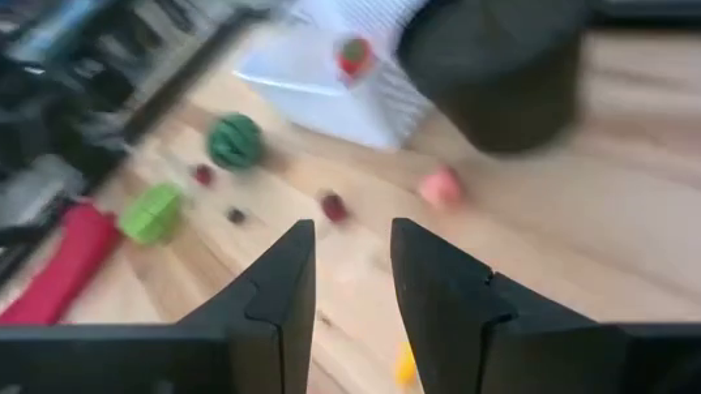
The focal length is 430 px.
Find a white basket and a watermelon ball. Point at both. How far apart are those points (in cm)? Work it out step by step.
White basket: pixel (362, 4), depth ≈ 46.0 cm
Watermelon ball: pixel (235, 137), depth ≈ 44.0 cm
Difference in the image plane ≈ 19.7 cm
Depth difference = 46.0 − 44.0 = 2.0 cm
Distance = √(difference in the image plane² + depth difference²) = √(19.7² + 2.0²) = 19.8 cm
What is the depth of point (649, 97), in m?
0.276
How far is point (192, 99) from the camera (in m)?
0.691
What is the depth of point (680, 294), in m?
0.205
